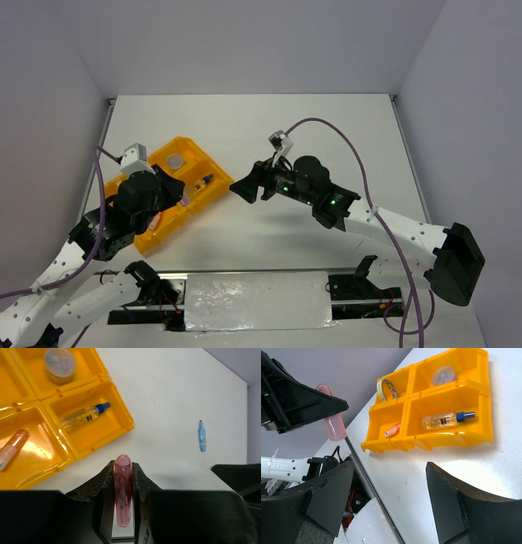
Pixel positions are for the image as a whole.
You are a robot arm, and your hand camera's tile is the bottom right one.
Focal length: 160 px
The tray near (x=444, y=441) closer than 16 cm to the fingertips?
No

